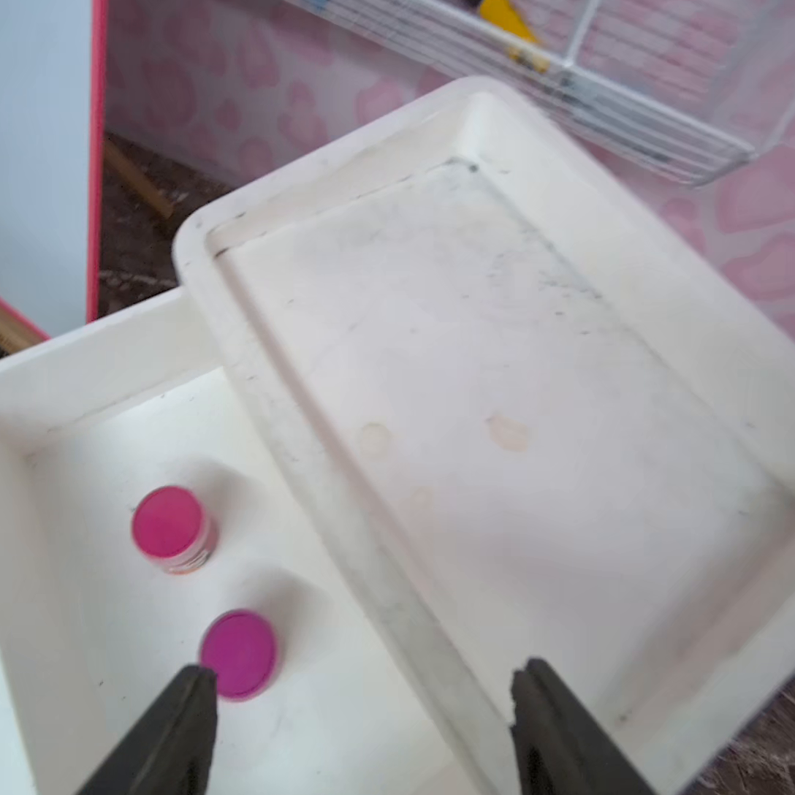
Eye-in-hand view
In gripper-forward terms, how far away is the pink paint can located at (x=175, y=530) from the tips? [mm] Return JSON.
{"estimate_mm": 114}
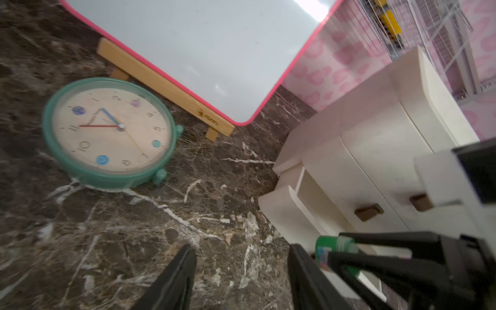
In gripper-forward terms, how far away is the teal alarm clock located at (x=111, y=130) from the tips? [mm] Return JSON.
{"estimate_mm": 125}
